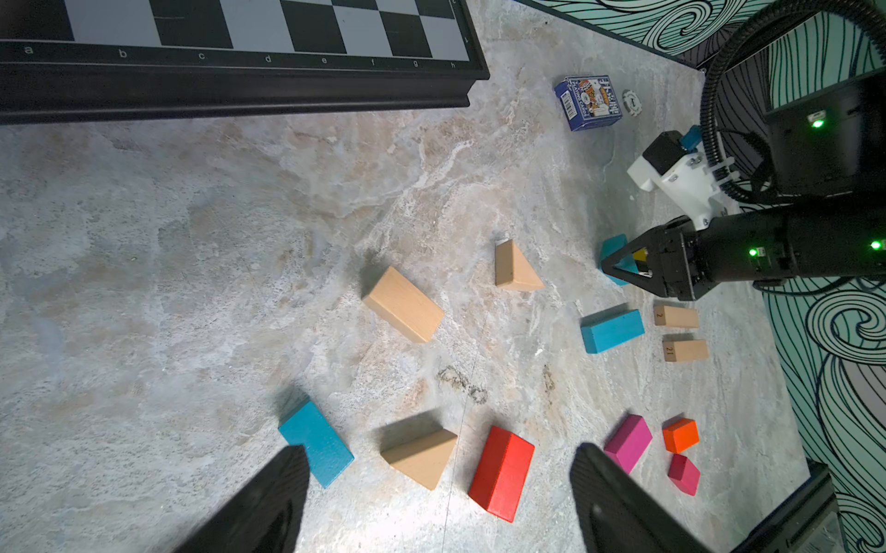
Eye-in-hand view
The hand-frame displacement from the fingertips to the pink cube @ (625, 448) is 204 mm right, 212 mm down and 160 mm forward.
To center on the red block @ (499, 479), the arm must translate right.
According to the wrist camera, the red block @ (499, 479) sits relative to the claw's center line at 159 mm down.
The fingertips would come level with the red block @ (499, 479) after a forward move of 95 mm.
